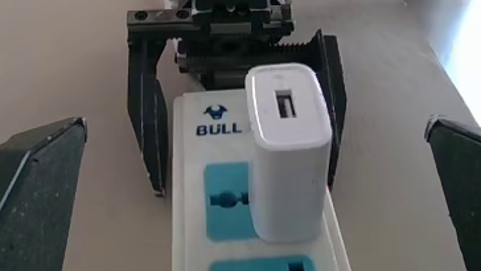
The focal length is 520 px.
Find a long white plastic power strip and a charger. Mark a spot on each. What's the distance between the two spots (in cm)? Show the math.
Long white plastic power strip: pixel (210, 120), depth ≈ 23.0 cm
Charger: pixel (287, 105), depth ≈ 16.7 cm
Offset in the image plane ≈ 2.5 cm
Depth offset = 23.0 - 16.7 = 6.3 cm
Straight-line distance = sqrt(offset in the image plane^2 + depth offset^2) = sqrt(2.5^2 + 6.3^2) = 6.8 cm
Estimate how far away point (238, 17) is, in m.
0.24
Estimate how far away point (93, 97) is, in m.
0.30
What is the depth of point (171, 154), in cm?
26.1
